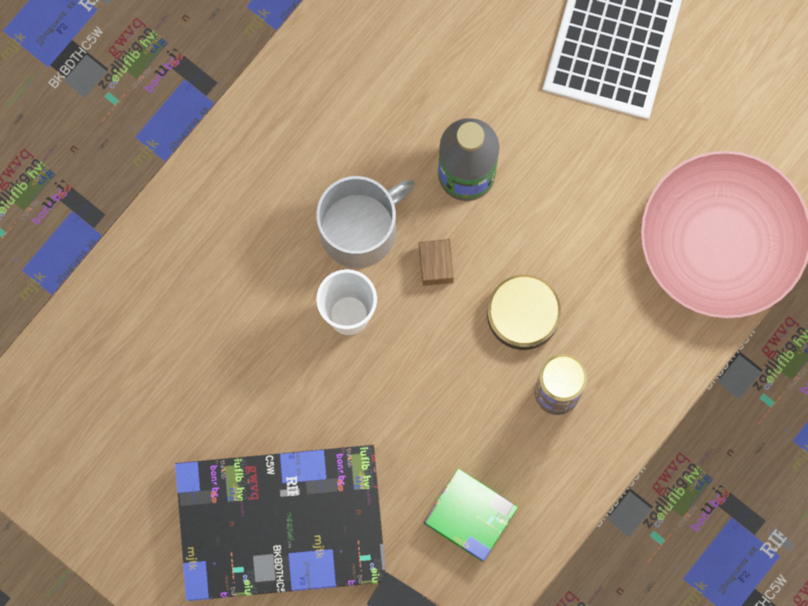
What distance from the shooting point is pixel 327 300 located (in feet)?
9.96

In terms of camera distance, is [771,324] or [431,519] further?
[771,324]

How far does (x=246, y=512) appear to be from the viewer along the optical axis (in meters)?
3.02

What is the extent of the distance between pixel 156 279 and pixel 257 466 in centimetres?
25.5

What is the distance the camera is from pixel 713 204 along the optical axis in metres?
3.10

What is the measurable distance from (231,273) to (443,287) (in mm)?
249

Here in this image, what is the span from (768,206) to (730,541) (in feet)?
2.80

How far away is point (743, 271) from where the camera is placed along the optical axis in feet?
10.12

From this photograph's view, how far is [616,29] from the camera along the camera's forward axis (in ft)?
10.25

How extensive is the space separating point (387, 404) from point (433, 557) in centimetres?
18.6

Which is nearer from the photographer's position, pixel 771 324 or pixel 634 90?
pixel 634 90

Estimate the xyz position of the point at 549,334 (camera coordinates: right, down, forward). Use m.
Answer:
(0.168, 0.036, 3.045)

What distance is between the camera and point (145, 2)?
394.0cm

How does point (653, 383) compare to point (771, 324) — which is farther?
point (771, 324)

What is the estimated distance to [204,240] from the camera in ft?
10.16

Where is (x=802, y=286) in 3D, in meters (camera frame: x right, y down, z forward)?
(0.585, -0.024, 3.867)

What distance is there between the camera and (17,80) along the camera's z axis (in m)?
3.92
